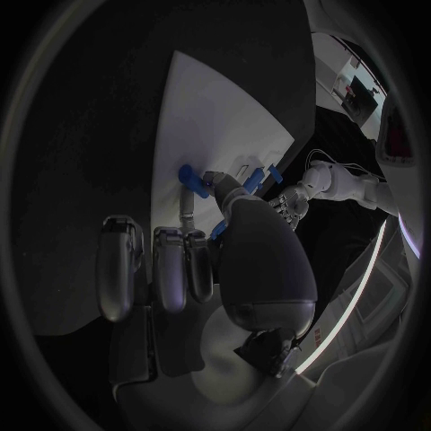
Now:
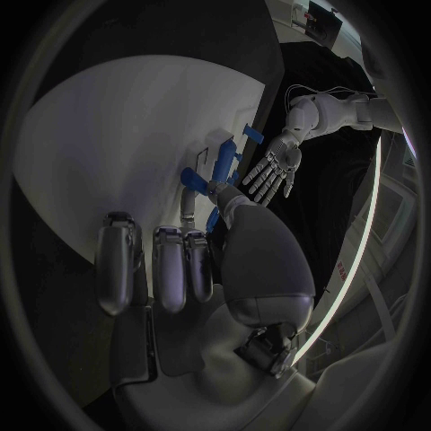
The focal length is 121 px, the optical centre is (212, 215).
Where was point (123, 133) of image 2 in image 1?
[218, 123]
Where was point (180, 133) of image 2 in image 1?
[237, 145]
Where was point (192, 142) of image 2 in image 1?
[239, 155]
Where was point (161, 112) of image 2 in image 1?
[236, 126]
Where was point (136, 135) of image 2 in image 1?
[222, 129]
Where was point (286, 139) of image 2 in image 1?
[299, 191]
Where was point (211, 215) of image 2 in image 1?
[217, 225]
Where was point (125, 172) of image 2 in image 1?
[205, 146]
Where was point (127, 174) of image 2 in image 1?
[205, 148]
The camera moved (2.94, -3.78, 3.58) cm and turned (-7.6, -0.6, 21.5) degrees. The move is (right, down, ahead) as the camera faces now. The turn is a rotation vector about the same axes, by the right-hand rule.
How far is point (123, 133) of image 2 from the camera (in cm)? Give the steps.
In image 1: (218, 123)
Lens distortion: too large to triangulate
Depth by eye ≈ 5.0 cm
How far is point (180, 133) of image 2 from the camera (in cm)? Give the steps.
In image 1: (237, 145)
Lens distortion: too large to triangulate
Depth by eye ≈ 9.3 cm
